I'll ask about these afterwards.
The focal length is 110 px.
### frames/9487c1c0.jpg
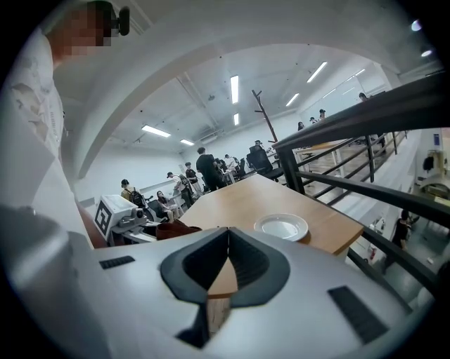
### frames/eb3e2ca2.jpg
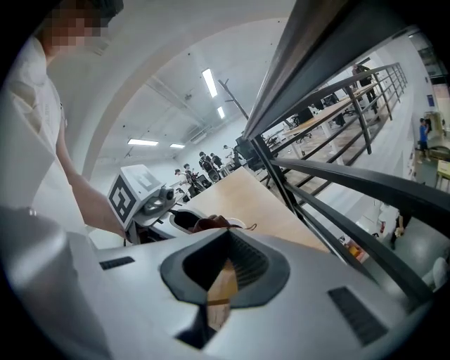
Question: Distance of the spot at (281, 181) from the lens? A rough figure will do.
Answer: 0.6 meters

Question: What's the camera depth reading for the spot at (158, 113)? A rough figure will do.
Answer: 2.7 meters

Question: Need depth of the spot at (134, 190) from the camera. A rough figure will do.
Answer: 0.1 meters

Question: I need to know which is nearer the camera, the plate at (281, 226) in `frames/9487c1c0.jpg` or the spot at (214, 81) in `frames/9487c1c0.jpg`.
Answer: the plate at (281, 226) in `frames/9487c1c0.jpg`

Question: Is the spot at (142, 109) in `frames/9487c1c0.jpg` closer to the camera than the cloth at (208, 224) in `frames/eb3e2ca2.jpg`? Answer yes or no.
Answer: no

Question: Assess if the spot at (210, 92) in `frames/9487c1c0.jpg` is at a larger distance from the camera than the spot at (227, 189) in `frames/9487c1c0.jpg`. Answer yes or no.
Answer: yes

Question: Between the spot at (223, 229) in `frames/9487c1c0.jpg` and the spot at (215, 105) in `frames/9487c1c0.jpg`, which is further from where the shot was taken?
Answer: the spot at (215, 105) in `frames/9487c1c0.jpg`

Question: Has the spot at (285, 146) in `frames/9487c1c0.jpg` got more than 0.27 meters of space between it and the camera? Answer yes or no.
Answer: yes

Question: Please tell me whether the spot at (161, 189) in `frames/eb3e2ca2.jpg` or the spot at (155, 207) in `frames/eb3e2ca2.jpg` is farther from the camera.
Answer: the spot at (161, 189) in `frames/eb3e2ca2.jpg`

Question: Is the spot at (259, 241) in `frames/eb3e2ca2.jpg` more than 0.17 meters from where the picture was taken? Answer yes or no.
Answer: no

